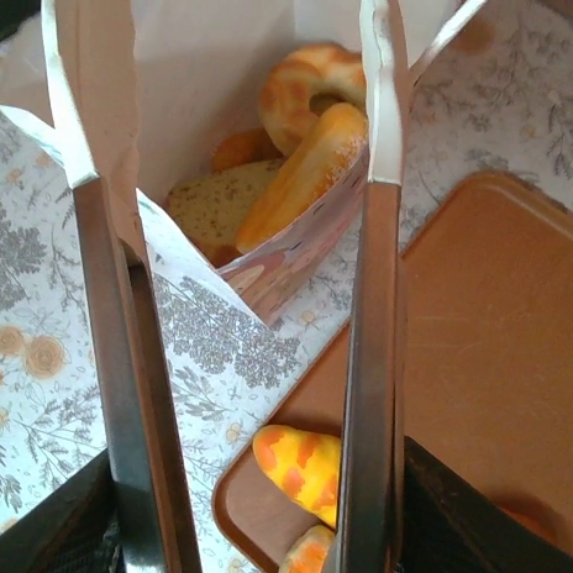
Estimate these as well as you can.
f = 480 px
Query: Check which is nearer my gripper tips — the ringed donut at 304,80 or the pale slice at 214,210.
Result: the pale slice
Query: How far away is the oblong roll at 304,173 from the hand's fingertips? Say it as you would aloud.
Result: two hundred twelve millimetres
